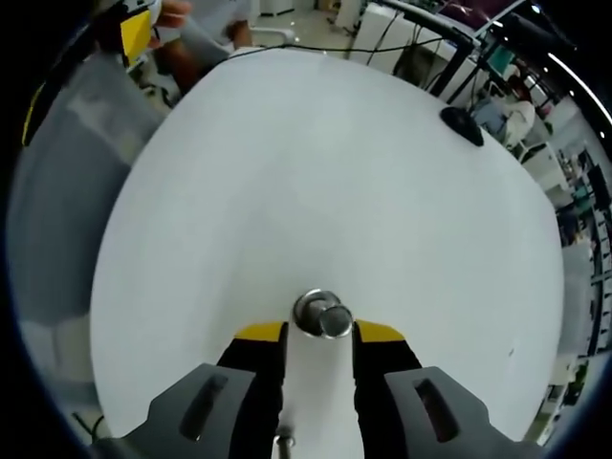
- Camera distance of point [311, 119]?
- 210 millimetres
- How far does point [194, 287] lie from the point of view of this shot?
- 142 millimetres
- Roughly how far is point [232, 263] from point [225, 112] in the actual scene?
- 183 millimetres
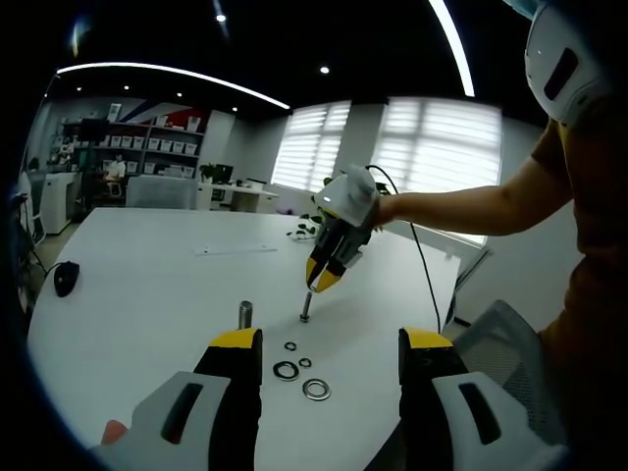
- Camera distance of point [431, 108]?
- 1891 millimetres
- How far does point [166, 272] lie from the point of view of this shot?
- 366 millimetres
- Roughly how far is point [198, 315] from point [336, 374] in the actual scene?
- 239 millimetres
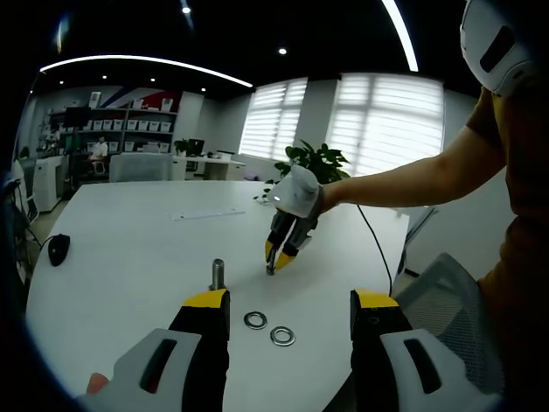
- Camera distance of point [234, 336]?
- 206 millimetres
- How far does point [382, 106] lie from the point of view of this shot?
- 1823 millimetres
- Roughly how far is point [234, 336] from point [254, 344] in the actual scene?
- 30 millimetres
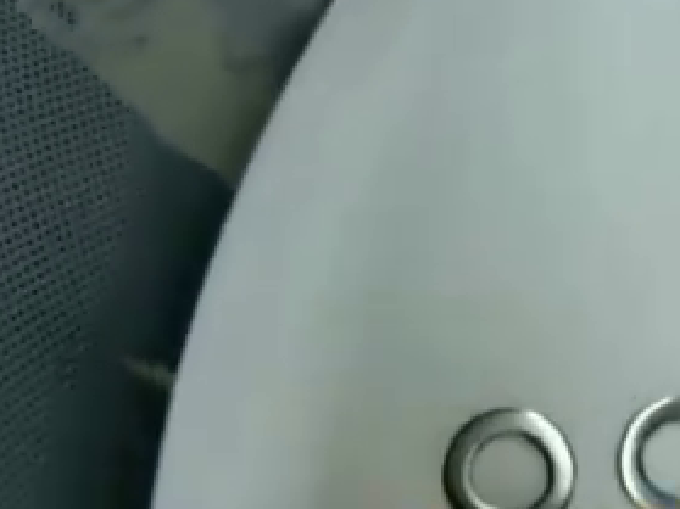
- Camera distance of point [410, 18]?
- 211 millimetres
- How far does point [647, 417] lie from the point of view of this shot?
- 116 millimetres
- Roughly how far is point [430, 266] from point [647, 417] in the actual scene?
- 78 millimetres
